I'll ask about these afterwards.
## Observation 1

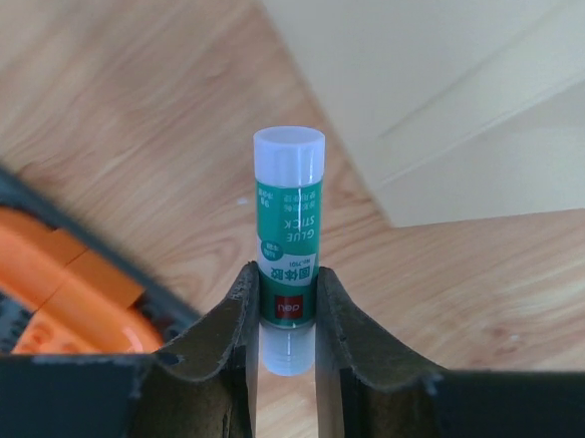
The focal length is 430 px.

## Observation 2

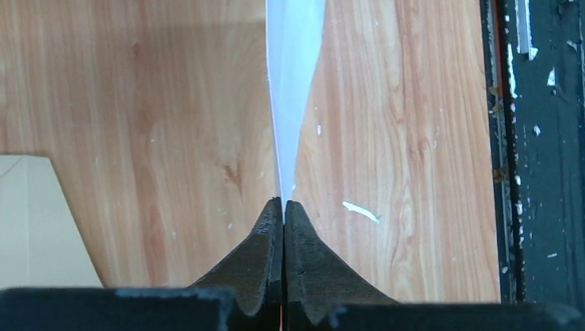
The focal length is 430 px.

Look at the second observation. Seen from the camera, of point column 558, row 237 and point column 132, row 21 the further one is point column 558, row 237.
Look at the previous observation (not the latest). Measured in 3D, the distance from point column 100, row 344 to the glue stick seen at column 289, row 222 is 13.0cm.
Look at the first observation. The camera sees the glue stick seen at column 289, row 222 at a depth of 12.1cm.
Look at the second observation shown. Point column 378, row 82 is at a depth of 32.7cm.
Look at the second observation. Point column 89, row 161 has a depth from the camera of 29.9cm.
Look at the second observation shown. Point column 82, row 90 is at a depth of 29.5cm.
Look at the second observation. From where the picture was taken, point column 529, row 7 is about 34.3cm away.
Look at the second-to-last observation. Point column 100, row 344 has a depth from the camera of 19.9cm.
